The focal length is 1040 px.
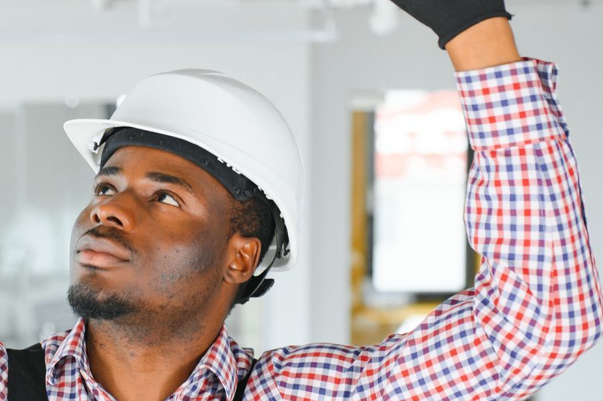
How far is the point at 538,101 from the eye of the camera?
1178mm

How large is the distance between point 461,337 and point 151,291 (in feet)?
1.34

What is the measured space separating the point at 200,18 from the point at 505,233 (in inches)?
140

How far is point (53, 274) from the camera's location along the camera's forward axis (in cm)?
476

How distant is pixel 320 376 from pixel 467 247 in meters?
5.85

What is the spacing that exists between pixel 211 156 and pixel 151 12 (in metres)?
2.93

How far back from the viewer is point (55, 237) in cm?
474

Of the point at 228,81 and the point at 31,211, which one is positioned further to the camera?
the point at 31,211

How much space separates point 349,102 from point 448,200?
5.97 feet

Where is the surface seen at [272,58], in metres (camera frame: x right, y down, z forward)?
(-0.13, -0.62, 4.54)

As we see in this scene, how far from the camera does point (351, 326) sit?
251 inches

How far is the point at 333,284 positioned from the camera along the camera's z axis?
5203 millimetres

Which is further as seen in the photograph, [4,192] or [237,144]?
[4,192]

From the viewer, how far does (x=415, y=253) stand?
6909 mm

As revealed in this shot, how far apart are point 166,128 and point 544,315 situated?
1.85ft

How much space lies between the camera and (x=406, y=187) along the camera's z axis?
6768 millimetres

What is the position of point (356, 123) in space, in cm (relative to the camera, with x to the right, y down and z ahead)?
(36, -52, 710)

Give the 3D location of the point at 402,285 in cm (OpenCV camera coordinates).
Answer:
(65, 56, 697)

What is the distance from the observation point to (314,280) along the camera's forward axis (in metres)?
5.17

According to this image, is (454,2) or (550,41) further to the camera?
(550,41)

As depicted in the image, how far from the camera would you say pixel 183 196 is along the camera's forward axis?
1.44 metres

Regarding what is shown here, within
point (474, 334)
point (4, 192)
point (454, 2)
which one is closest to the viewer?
point (454, 2)

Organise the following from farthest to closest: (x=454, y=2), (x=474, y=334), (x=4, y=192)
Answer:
(x=4, y=192)
(x=474, y=334)
(x=454, y=2)
